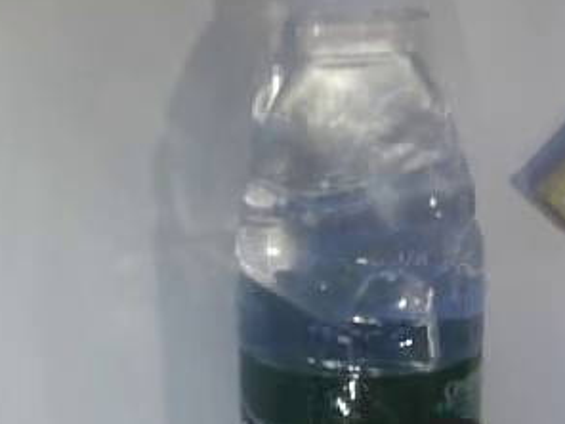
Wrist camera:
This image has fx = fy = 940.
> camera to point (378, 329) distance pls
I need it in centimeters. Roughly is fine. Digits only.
21
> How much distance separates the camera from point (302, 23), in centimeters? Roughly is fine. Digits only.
21
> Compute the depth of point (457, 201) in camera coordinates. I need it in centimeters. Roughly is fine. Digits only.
22
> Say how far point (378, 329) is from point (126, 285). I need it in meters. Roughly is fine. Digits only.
0.08
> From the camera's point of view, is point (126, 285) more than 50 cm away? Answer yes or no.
No.
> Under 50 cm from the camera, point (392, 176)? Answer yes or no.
Yes.
